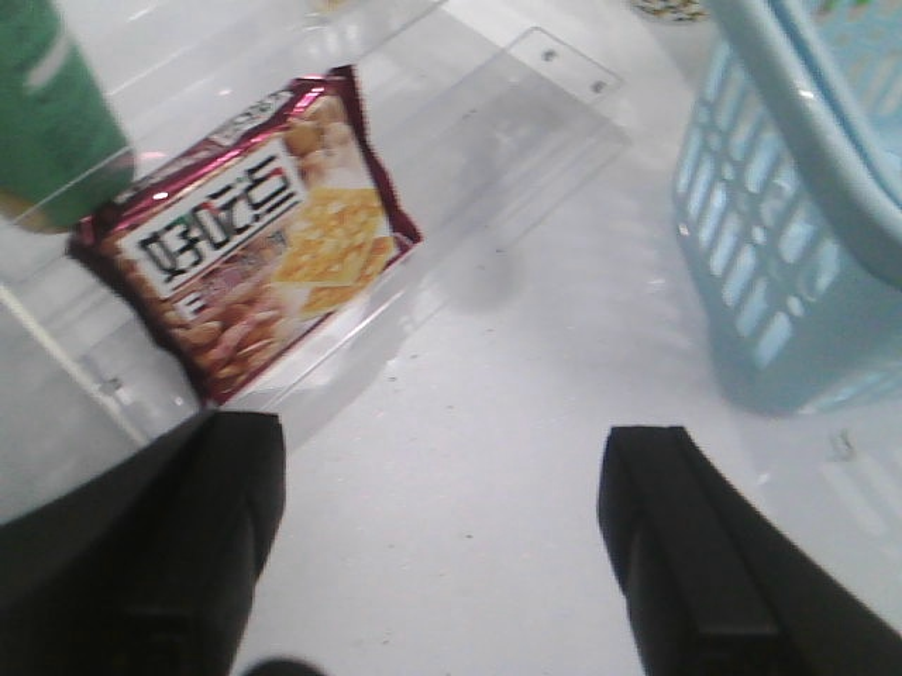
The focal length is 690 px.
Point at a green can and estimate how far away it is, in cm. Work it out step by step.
Location: (66, 161)
Opposite edges: (66, 30), (66, 230)
Span in the image = 230 - 30 = 200 px
Actual span ≈ 8.4 cm
Distance from the camera = focal length × actual span / span in the image = 690 × 8.4 / 200 = 29.0 cm
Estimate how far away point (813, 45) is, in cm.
23.3
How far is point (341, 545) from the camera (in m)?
0.341
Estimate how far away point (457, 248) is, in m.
0.427
